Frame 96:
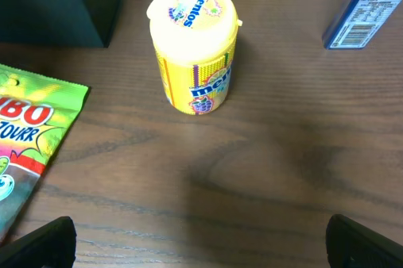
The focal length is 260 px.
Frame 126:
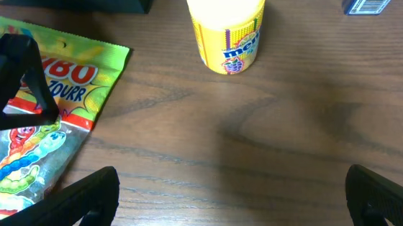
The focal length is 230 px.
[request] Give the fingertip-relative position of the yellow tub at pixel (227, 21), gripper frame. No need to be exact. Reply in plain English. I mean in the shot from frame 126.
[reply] Estimate: 0 centimetres to the left, 5 centimetres up and 9 centimetres forward.
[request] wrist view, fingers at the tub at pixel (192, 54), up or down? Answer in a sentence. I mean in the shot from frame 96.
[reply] Head up to aim at the tub at pixel (192, 54).
